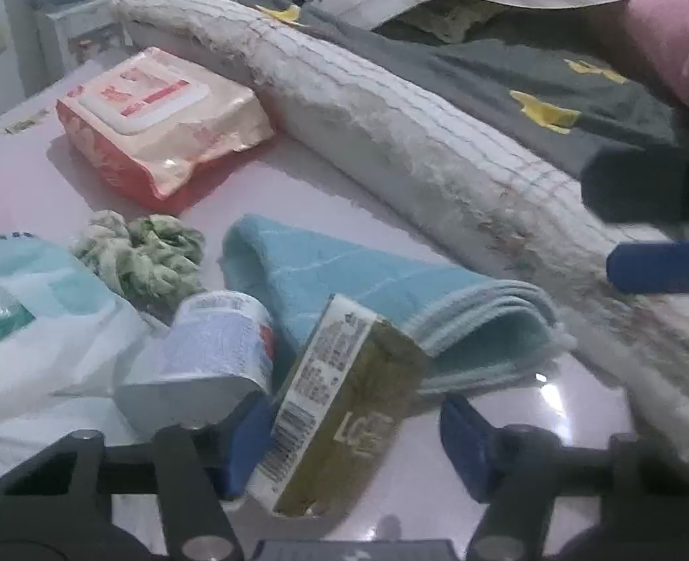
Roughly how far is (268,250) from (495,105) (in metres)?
0.20

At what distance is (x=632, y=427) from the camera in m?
0.22

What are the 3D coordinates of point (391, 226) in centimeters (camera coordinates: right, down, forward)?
(2.9, -3.3, 30.4)

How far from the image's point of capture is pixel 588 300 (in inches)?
9.41

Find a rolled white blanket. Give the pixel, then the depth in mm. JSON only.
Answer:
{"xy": [416, 134], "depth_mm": 279}

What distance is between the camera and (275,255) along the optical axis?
234 mm

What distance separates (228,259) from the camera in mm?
274

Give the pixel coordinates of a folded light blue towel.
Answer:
(384, 295)

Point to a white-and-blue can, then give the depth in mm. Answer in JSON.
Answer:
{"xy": [211, 361], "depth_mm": 179}

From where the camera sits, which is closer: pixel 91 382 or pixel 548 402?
pixel 91 382

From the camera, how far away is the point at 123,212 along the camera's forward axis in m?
0.32

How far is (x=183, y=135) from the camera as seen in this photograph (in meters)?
0.31

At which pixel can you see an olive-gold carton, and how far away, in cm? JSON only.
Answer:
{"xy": [344, 406], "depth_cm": 14.3}

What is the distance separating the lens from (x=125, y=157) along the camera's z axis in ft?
0.97

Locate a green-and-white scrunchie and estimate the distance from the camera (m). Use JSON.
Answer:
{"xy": [144, 255], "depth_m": 0.243}

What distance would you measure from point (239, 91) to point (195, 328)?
21.0cm

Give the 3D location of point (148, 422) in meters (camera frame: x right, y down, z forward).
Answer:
(-0.076, 0.054, 0.177)

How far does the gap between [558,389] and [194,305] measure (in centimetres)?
18.1

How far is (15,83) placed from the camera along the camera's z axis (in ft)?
4.44

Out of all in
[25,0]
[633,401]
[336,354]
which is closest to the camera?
[336,354]

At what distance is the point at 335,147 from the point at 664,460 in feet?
0.92

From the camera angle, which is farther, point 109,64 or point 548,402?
point 109,64
